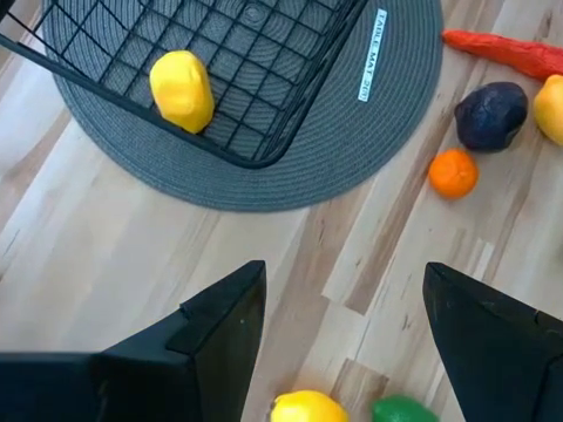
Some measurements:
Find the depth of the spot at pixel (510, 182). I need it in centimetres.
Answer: The depth is 35 centimetres.
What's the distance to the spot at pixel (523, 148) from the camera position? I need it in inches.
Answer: Somewhere near 14 inches.
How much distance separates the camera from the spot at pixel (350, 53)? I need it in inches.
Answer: It's about 14 inches away.
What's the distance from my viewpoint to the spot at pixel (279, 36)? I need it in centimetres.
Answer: 36 centimetres.
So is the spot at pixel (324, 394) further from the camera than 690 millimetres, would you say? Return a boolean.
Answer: false
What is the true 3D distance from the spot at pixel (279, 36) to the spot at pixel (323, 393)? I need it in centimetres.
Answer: Approximately 33 centimetres.
